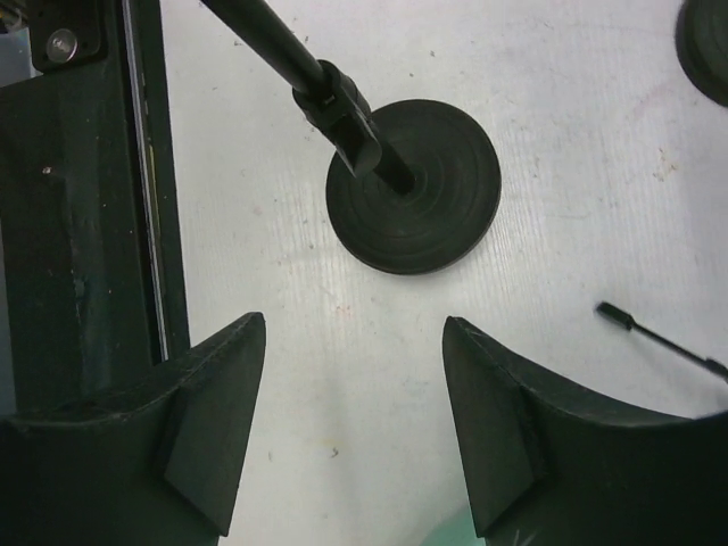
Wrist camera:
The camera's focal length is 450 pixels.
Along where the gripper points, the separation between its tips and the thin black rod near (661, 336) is 2.7 inches.
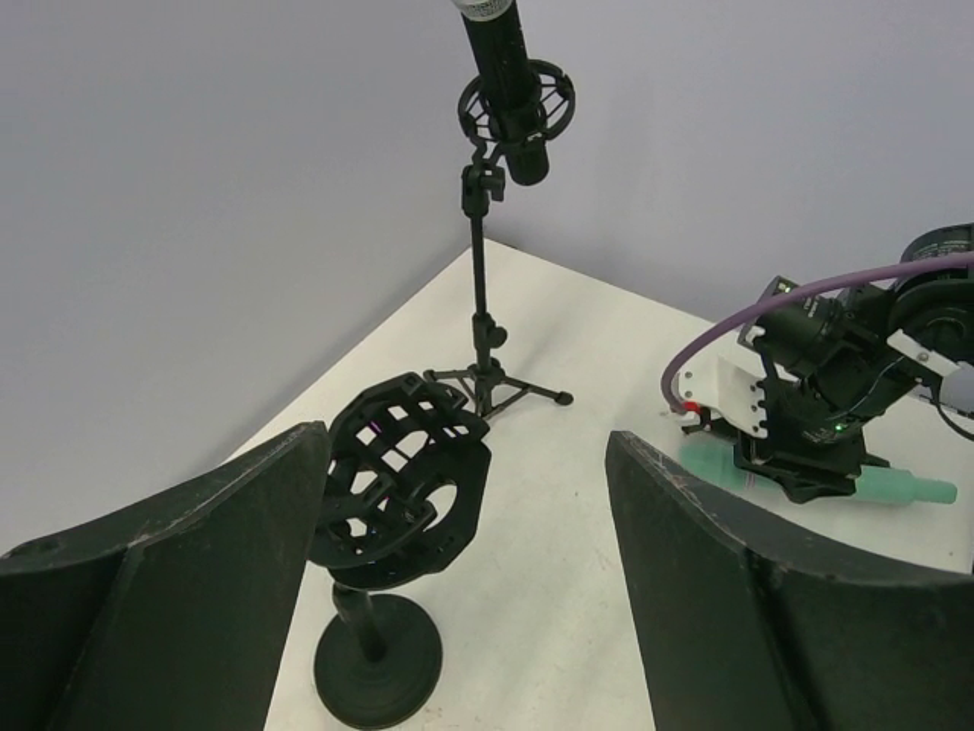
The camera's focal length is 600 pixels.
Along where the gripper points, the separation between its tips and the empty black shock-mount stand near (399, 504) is 2.0 inches.
